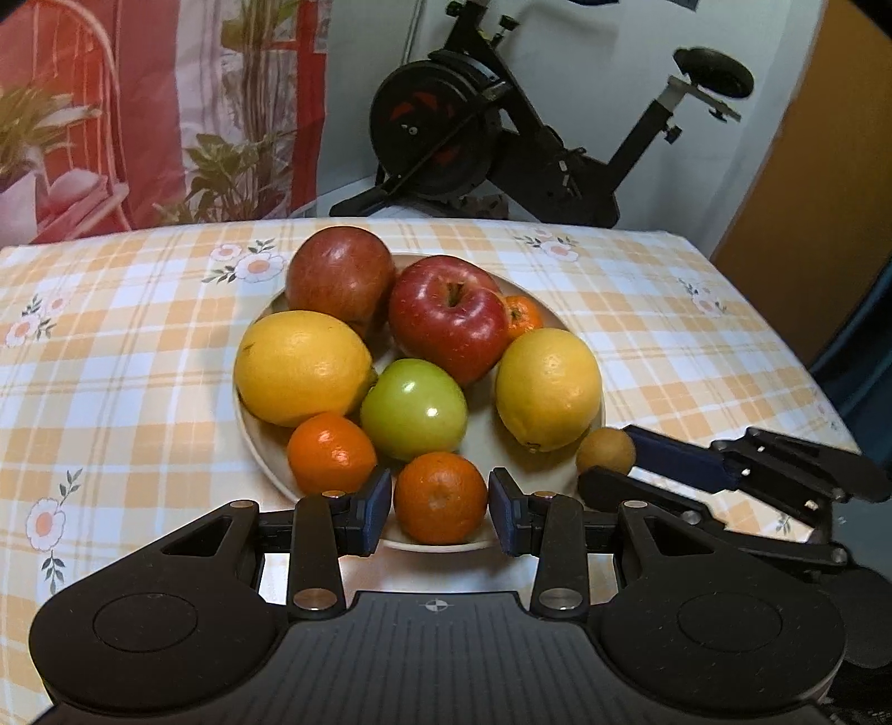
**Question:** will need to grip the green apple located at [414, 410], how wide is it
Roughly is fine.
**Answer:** 5 cm.

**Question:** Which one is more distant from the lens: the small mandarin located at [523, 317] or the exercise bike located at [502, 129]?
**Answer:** The exercise bike.

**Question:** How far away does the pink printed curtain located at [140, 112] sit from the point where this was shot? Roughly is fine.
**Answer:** 38 cm.

